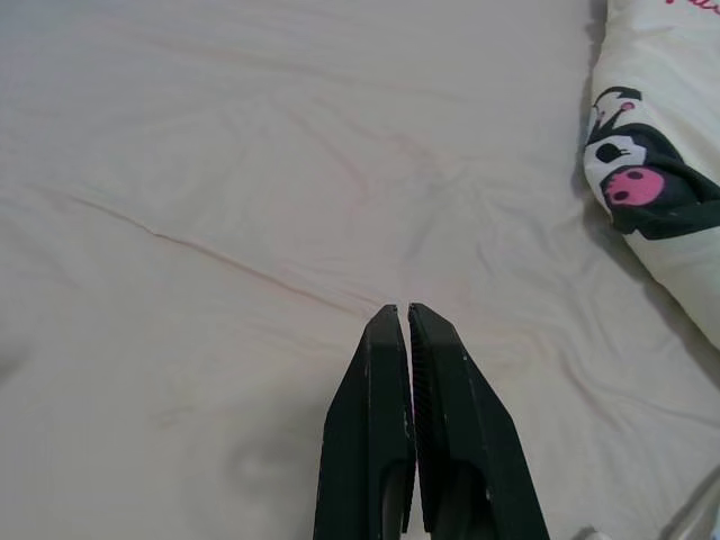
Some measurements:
Prompt: Work out whether the spot at pixel (x=316, y=163) or the spot at pixel (x=181, y=369) is the more distant one.
Response: The spot at pixel (x=316, y=163).

Prompt: Work out whether the spot at pixel (x=615, y=461) or the spot at pixel (x=587, y=297) is the more distant one.
Response: The spot at pixel (x=587, y=297).

Prompt: Work out whether the spot at pixel (x=431, y=419) or the spot at pixel (x=323, y=258) is the more distant one.
Response: The spot at pixel (x=323, y=258).

Prompt: What's the camera depth reading for the spot at pixel (x=189, y=222)? I need it in metres.
Response: 0.398 meters.

